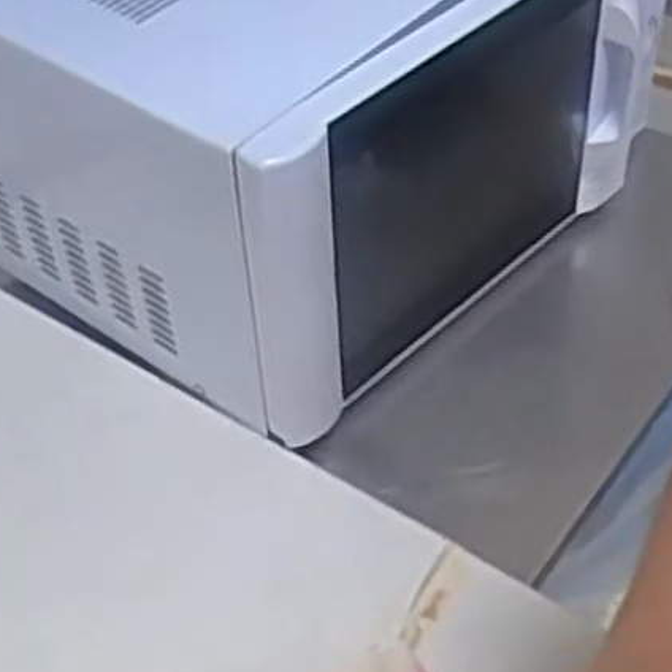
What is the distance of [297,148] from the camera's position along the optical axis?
67.4cm

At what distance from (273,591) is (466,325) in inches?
10.86

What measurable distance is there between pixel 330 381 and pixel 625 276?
28.6 cm

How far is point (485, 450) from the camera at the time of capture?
2.789 ft

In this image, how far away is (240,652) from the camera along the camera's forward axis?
718 millimetres

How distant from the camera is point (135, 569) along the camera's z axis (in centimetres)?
77.4

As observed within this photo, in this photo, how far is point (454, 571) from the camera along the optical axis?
0.757 m

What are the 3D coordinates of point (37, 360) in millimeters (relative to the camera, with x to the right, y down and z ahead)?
(-214, 17, 886)

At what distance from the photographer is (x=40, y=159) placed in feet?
3.329

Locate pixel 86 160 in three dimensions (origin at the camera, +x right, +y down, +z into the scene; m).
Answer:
(-0.210, -0.148, 1.029)

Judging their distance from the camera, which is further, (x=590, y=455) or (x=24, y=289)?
(x=24, y=289)

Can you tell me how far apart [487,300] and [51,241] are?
0.331 m

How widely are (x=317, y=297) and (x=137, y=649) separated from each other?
0.236 metres

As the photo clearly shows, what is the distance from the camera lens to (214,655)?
2.355 feet

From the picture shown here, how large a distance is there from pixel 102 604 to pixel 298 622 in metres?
0.121

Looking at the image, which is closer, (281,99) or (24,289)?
(281,99)

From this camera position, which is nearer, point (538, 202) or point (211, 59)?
point (211, 59)

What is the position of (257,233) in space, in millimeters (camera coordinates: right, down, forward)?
(-46, -61, 721)

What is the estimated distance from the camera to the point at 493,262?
934 mm

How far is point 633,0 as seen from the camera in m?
0.863

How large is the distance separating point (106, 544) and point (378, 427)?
7.88 inches
